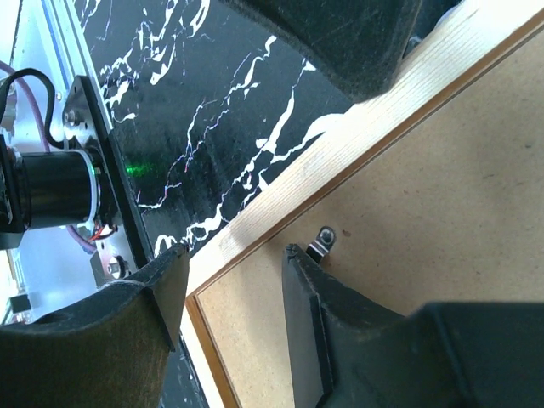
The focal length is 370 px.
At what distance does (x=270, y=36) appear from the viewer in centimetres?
16.4

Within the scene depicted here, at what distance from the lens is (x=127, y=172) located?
281mm

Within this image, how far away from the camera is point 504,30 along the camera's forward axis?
88mm

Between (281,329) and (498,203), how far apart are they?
0.101 m

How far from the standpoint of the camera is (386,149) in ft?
0.397

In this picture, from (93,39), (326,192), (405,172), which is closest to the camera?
(405,172)

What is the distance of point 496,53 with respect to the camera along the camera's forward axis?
95 mm

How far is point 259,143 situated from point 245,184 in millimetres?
23

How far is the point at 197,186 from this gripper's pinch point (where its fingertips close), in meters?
0.079

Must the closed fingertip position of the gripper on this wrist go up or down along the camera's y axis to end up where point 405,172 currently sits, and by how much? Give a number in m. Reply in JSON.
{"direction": "up", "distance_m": 0.029}

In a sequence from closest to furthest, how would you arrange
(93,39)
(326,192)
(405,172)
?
1. (405,172)
2. (326,192)
3. (93,39)

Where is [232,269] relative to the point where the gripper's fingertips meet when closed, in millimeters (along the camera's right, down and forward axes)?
(-4, 14, 35)

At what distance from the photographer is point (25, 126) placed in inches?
19.94

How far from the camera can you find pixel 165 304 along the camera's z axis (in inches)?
4.10

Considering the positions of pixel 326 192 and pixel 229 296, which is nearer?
pixel 326 192

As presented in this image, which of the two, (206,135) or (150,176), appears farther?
(150,176)

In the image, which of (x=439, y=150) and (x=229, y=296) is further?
(x=229, y=296)

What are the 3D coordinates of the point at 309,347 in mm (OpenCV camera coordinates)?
(8, 32, 82)

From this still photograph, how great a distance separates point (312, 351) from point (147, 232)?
215 mm

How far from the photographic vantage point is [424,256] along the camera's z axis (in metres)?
0.116

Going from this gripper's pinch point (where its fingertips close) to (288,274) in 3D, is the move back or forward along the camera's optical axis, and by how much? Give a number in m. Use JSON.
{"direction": "back", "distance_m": 0.025}

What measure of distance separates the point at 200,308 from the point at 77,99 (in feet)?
0.765

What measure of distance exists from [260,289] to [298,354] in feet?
0.232

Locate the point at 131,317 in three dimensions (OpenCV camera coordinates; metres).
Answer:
(-0.030, 0.024, 0.076)

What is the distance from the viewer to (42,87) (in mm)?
403

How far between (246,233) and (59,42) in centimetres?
33.8

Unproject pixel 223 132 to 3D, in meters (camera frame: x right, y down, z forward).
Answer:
(-0.026, -0.038, 0.194)
